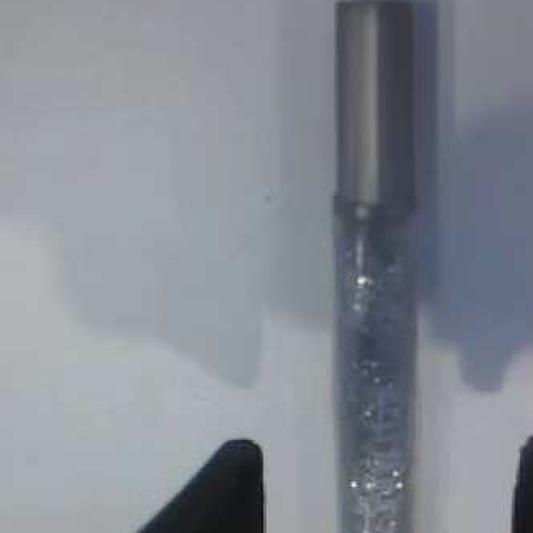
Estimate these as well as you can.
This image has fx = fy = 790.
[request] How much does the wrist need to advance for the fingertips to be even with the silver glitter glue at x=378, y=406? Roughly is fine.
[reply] about 1 in
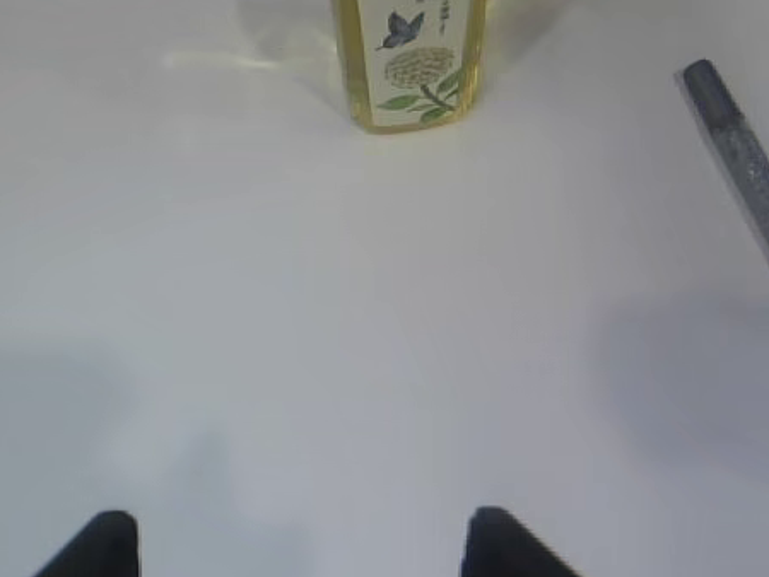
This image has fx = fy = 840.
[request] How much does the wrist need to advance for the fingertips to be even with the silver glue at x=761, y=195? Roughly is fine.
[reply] about 10 in
